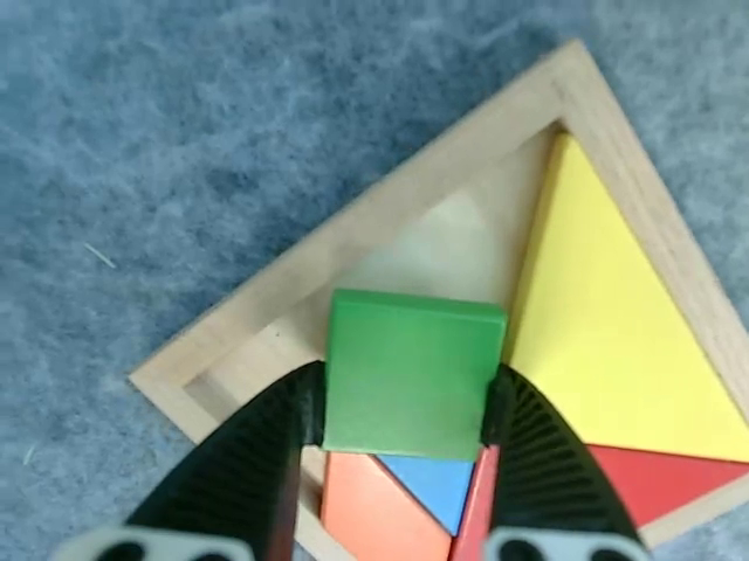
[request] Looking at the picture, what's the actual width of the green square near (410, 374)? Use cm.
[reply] I'd put it at 3.4 cm.
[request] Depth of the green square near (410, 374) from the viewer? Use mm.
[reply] Roughly 109 mm from the viewpoint.
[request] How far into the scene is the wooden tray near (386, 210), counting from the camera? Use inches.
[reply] Close to 4.3 in.
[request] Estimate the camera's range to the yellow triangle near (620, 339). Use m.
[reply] I'd say 0.117 m.
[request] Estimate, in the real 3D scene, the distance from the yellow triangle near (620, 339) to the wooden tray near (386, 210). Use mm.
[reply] 59 mm or so.
